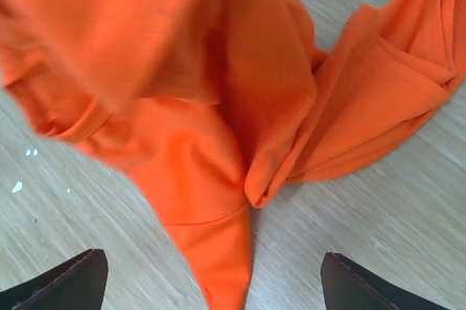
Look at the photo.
1. Compute the distance along the gripper's forward axis from the finger tips to the cloth at (131, 75).
A) 0.031 m B) 0.051 m
A
2. Relative to the hand, does the cloth at (131, 75) fall on the left or right?
A) right B) left
B
